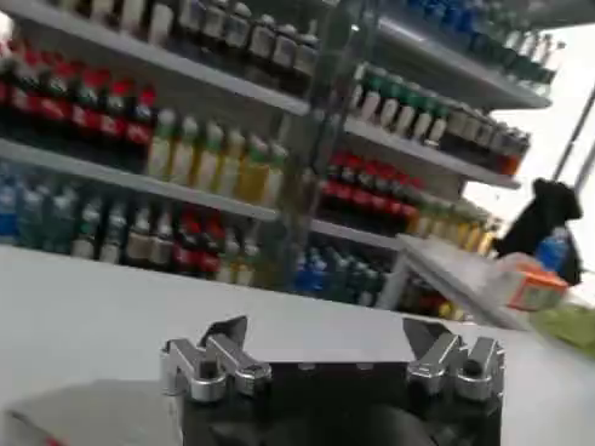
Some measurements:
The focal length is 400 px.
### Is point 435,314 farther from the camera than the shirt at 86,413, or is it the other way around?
It would be point 435,314.

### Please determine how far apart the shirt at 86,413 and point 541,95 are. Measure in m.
My estimate is 1.88m.

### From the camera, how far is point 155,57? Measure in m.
About 1.12m from the camera.

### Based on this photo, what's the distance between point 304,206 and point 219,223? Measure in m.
They're about 0.35m apart.

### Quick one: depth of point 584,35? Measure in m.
2.24m, roughly.

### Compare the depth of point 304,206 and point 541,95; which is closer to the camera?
That would be point 304,206.

